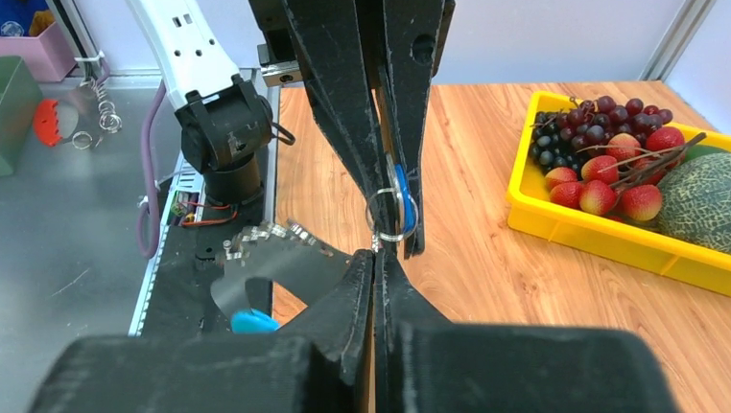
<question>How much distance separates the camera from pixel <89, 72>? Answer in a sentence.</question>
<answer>Measured from the camera, pixel <89, 72> is 66.8 centimetres away.</answer>
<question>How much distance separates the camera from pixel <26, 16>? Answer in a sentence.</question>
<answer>Measured from the camera, pixel <26, 16> is 62.5 centimetres away.</answer>
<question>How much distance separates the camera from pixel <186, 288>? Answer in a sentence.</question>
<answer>Measured from the camera, pixel <186, 288> is 42.0 centimetres away.</answer>
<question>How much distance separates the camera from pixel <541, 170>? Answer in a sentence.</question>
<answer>Measured from the camera, pixel <541, 170> is 56.2 centimetres away.</answer>
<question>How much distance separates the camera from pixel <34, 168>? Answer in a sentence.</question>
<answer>Measured from the camera, pixel <34, 168> is 53.2 centimetres away.</answer>
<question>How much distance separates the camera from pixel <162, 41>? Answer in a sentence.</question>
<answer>Measured from the camera, pixel <162, 41> is 36.8 centimetres away.</answer>
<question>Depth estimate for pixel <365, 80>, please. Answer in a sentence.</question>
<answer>From the lens, pixel <365, 80> is about 13.0 centimetres away.</answer>
